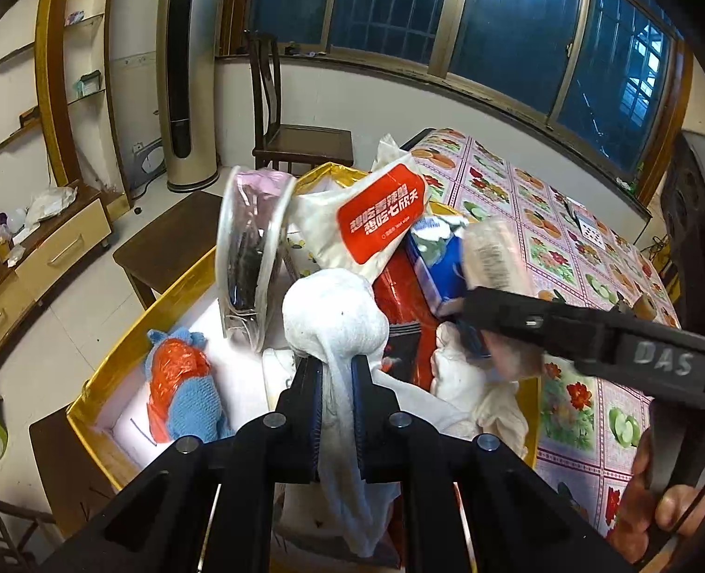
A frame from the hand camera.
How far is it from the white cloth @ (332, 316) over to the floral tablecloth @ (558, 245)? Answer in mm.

477 millimetres or so.

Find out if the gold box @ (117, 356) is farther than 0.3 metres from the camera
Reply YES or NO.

NO

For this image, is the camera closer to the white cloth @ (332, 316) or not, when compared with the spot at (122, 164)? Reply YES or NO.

YES

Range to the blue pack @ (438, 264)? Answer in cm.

Roughly 17.4 centimetres.

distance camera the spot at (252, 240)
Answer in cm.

I'd say 13.1 centimetres.

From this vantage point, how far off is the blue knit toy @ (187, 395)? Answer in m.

That's 0.113 metres.

